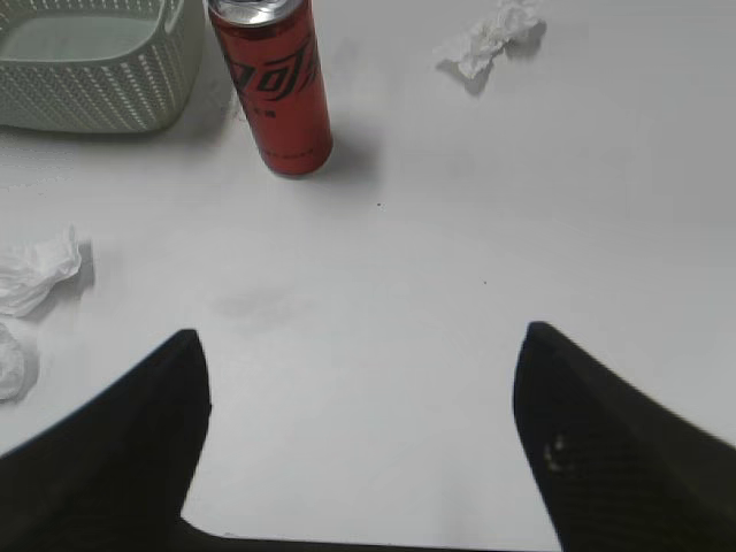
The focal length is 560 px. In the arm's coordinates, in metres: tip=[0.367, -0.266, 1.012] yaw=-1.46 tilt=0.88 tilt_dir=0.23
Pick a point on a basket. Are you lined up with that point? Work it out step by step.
Basket: at (90, 66)
Spot straight below the gripper: (418, 468)
Gap right in the picture: about -0.187 m
Gap up in the picture: about 0.234 m
Picture right, in the arm's axes = (cos(yaw), sin(yaw)) = (cos(-1.46), sin(-1.46)) = (0.111, -0.994)
Picture up, in the arm's axes = (-sin(yaw), cos(yaw)) = (0.994, 0.111)
Move = gap right * picture right + gap up * picture up = -0.187 * (0.111, -0.994) + 0.234 * (0.994, 0.111) = (0.212, 0.212) m
New position = tip + move = (0.367, -0.266) + (0.212, 0.212) = (0.579, -0.054) m
Length of the move = sqrt(0.212^2 + 0.212^2) = 0.300 m
Lined up (within 0.02 m)? 0.300 >= 0.02, so no
